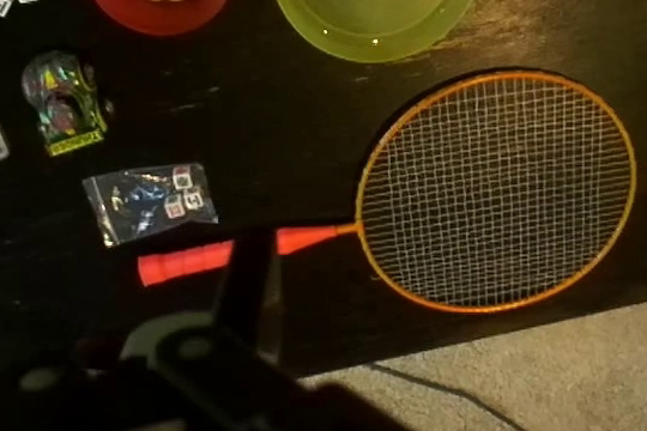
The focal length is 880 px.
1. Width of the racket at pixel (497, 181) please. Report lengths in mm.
299 mm
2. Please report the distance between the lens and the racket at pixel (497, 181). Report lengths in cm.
90.7 cm
